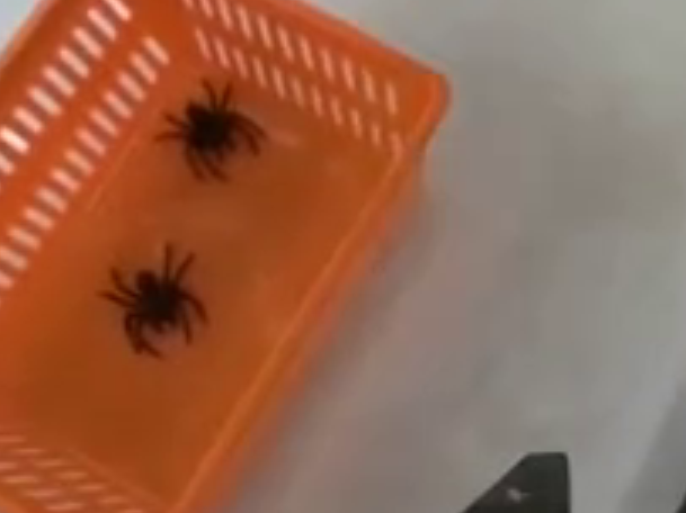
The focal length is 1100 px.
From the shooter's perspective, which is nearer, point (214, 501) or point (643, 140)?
point (214, 501)

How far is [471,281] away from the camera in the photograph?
33.5 cm

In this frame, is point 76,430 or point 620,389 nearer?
point 620,389

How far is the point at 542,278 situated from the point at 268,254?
8.3 cm

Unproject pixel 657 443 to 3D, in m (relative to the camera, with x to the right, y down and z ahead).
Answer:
(0.092, 0.055, 0.308)

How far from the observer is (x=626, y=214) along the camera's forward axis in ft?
1.086

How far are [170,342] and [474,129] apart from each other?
0.113m

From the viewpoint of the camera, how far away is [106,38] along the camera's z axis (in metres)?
0.341

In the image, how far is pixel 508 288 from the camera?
0.332m

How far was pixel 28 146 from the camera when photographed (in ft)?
1.102

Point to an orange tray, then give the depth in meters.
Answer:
(147, 302), 0.348 meters

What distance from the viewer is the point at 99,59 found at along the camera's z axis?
0.344 metres

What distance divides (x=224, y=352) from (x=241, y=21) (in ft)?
0.317

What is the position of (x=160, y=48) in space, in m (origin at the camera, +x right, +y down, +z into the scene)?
(-0.053, -0.064, 0.362)

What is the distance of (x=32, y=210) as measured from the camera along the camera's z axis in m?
0.347

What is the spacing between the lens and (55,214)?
0.355 metres

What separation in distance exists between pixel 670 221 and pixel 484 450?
0.298 ft
